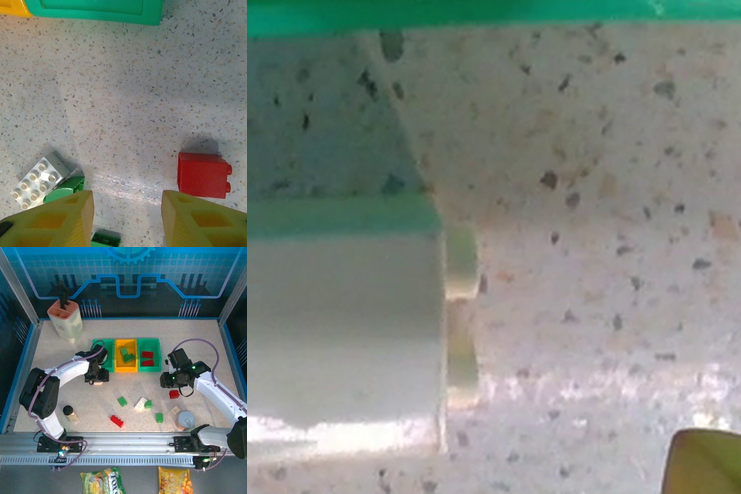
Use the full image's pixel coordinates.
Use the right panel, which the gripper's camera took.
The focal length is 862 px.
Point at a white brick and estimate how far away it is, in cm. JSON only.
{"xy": [298, 338], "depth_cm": 10.8}
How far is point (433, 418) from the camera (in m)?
0.11
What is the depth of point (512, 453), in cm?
13.1
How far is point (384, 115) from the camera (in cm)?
11.6
